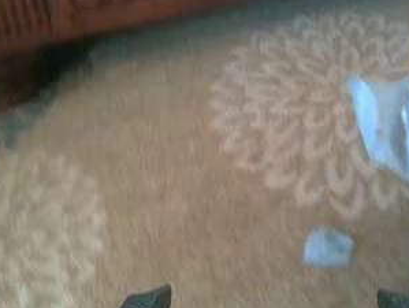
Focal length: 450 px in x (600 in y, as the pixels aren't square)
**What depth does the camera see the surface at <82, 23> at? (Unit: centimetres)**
The surface at <82, 23> sits about 71.8 cm away.

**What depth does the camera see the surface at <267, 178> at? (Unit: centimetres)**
The surface at <267, 178> sits about 57.7 cm away.

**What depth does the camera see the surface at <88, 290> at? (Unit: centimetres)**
The surface at <88, 290> sits about 49.4 cm away.

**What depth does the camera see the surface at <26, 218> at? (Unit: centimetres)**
The surface at <26, 218> sits about 58.9 cm away.

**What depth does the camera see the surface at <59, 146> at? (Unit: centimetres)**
The surface at <59, 146> sits about 68.3 cm away.

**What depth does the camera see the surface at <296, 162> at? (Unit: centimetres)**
The surface at <296, 162> sits about 58.9 cm away.

